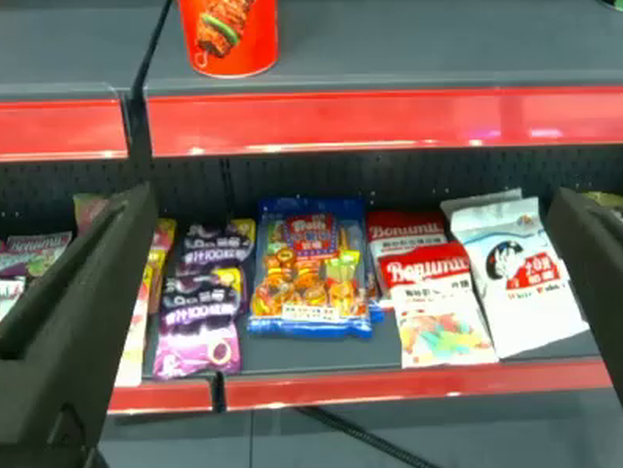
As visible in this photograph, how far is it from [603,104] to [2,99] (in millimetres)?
410

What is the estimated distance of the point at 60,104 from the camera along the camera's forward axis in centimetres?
34.4

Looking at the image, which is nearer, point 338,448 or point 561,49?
point 561,49

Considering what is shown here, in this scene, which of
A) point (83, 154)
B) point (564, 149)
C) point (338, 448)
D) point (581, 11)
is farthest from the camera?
point (338, 448)

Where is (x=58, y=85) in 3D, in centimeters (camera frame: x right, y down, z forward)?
(-17.1, -10.0, 35.0)

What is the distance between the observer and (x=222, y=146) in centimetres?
35.2

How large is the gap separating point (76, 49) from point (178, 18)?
87mm

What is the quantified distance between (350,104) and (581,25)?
21.6cm

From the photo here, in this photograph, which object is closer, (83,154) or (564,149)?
(83,154)

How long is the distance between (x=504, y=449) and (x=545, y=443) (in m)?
0.08

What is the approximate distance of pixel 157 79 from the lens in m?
0.35

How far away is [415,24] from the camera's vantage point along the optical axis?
0.41m

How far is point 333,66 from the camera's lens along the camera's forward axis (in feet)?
1.19

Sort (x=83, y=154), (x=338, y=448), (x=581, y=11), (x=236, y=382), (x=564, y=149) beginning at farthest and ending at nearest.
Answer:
(x=338, y=448)
(x=564, y=149)
(x=236, y=382)
(x=581, y=11)
(x=83, y=154)

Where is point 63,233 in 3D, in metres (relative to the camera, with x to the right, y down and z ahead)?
(-0.392, -0.001, 0.824)

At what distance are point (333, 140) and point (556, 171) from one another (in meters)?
0.59

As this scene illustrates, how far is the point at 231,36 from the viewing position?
33.4 cm

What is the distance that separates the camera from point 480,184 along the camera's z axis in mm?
818

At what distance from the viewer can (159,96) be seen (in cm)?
34.3

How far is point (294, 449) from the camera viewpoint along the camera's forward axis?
96.5 centimetres

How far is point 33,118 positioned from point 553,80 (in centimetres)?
35.2

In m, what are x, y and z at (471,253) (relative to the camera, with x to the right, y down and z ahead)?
(0.222, 0.028, 0.713)

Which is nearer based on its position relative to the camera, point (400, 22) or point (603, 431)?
point (400, 22)
